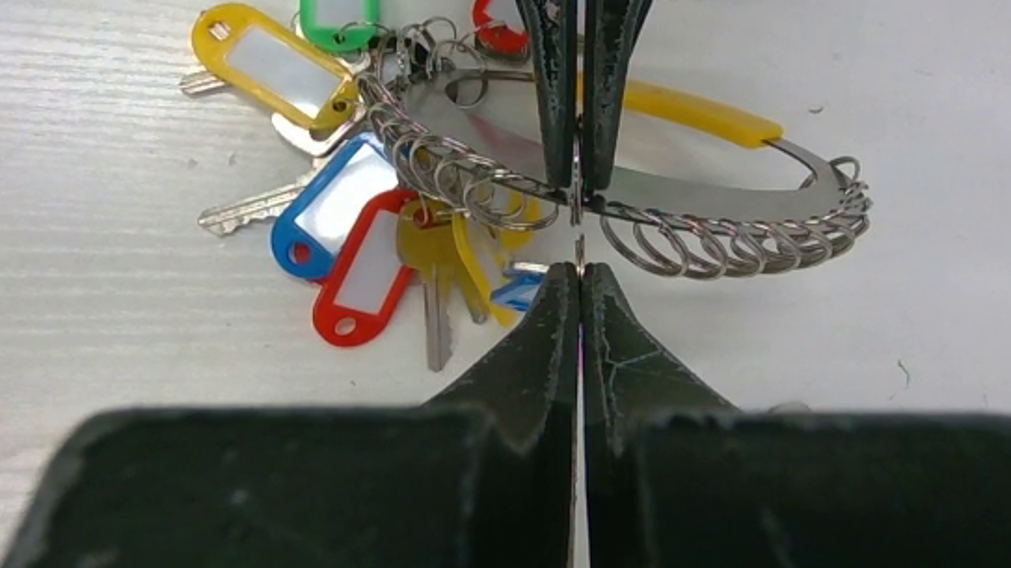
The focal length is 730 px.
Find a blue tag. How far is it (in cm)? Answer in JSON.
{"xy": [313, 228], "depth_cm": 20.4}
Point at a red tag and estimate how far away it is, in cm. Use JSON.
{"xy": [358, 298], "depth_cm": 20.6}
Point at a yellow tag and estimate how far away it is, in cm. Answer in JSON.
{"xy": [242, 43], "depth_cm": 20.9}
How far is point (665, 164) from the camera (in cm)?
25.5
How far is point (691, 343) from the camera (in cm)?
24.7
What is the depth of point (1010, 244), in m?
0.30
